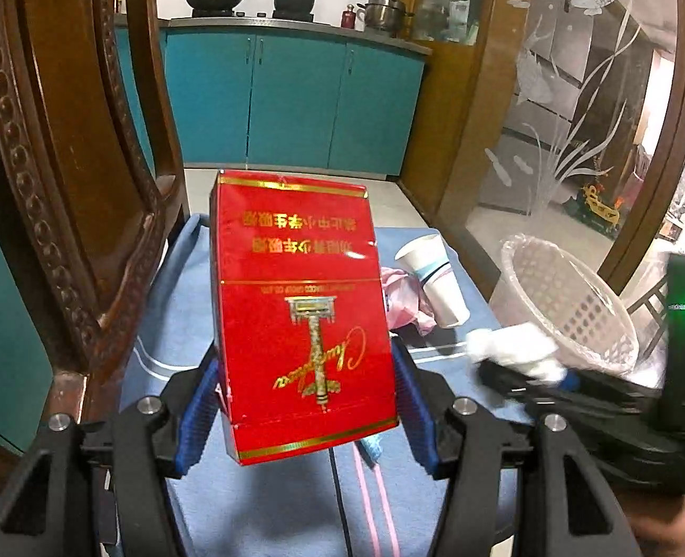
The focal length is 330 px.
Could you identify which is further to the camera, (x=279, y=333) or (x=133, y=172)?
(x=133, y=172)

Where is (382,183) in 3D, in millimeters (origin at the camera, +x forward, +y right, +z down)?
(1727, 226, -523)

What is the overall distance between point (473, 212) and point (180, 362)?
1166 mm

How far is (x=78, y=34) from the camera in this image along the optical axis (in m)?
0.105

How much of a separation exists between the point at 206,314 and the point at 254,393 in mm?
256

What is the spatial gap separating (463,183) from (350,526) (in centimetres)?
127.6

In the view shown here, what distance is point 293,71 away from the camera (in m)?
1.245

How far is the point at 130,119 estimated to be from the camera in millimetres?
201

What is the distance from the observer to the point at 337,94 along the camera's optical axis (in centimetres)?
136.3

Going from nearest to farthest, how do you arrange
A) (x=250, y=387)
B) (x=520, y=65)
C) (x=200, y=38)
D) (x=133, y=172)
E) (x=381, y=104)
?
(x=250, y=387)
(x=133, y=172)
(x=520, y=65)
(x=200, y=38)
(x=381, y=104)

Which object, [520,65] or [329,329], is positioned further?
[520,65]

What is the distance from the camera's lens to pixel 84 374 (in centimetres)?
13.5

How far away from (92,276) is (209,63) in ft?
4.688

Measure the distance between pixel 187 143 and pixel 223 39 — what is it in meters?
0.548

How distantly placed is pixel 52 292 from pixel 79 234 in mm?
45

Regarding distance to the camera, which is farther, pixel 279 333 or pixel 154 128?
pixel 154 128

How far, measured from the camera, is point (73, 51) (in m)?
0.106

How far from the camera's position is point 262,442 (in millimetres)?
82

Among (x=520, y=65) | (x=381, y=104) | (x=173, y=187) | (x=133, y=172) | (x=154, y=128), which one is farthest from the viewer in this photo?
(x=381, y=104)

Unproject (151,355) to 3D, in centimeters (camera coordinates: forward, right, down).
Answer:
(24.8, -17.0, 7.3)

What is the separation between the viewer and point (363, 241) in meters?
0.114

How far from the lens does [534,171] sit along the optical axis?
84.3 centimetres

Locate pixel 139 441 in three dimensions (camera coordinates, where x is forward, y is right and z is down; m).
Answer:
(0.054, -0.044, 0.037)
